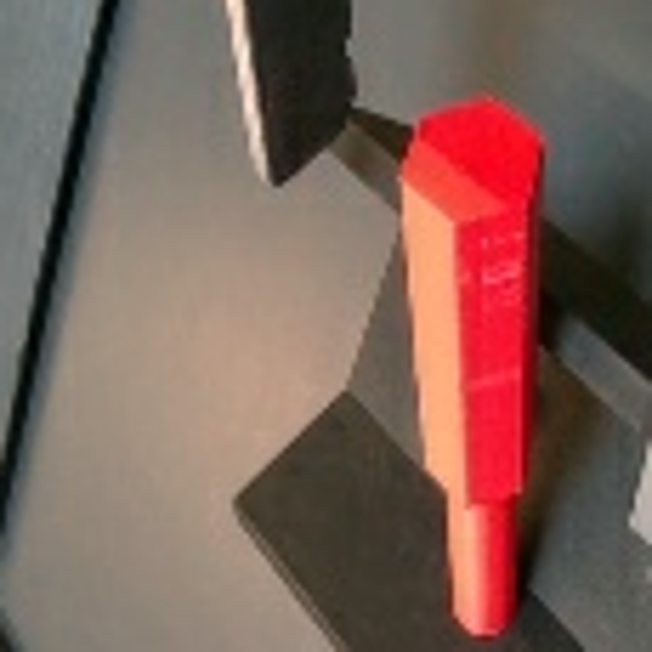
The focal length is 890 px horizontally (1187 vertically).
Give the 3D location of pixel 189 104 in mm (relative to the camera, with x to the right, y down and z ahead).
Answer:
(-43, -53, 304)

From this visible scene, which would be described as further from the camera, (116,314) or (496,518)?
(116,314)

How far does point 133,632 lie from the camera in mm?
325

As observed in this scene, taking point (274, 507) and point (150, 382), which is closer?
point (274, 507)

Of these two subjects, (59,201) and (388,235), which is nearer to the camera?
(388,235)

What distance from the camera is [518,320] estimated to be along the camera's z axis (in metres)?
0.141

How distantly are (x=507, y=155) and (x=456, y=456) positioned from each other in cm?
4.6

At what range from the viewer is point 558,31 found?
0.213m

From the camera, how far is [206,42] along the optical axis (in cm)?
29.9

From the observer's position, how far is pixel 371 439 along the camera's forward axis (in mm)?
237

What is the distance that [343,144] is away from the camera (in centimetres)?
19.4

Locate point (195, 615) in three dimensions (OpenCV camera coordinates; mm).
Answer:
(-44, 74, 302)

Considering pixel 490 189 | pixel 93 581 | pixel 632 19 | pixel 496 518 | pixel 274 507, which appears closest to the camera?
pixel 490 189

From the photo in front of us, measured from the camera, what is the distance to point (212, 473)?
11.64 inches

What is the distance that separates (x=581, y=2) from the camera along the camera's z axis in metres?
0.209

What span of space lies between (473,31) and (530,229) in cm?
10.6

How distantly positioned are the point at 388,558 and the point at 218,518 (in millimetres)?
93

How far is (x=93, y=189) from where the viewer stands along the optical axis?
342mm

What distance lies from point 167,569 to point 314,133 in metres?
0.174

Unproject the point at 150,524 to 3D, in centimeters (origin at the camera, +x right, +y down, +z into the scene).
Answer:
(-6.2, 5.3, 31.9)

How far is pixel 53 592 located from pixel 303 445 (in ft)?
0.561

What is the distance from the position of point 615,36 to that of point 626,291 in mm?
45

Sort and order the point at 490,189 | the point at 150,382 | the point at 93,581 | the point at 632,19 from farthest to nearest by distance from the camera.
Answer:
1. the point at 93,581
2. the point at 150,382
3. the point at 632,19
4. the point at 490,189
